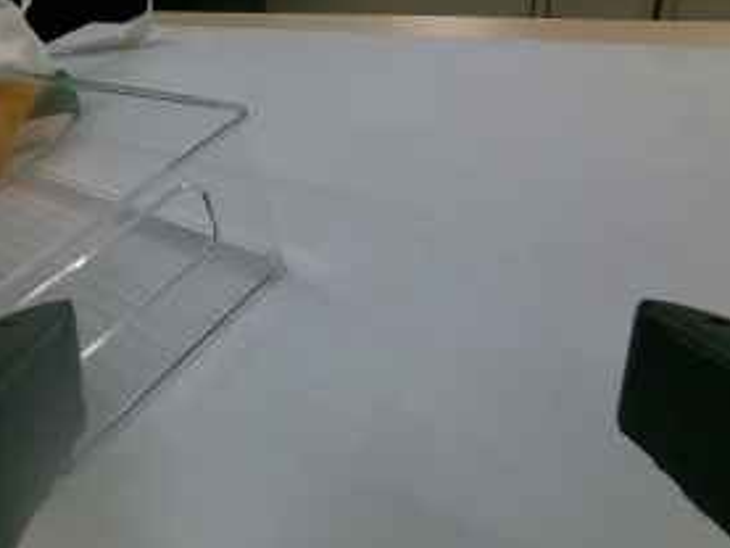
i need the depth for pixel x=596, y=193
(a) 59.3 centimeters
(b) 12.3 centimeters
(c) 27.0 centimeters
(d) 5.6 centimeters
(c)
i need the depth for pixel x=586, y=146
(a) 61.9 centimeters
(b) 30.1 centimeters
(b)
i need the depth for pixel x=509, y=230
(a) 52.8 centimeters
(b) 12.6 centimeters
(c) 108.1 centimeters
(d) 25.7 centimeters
(d)
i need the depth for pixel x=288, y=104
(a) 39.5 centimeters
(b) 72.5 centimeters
(a)
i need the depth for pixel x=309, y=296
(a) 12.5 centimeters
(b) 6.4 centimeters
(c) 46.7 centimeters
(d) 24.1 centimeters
(d)
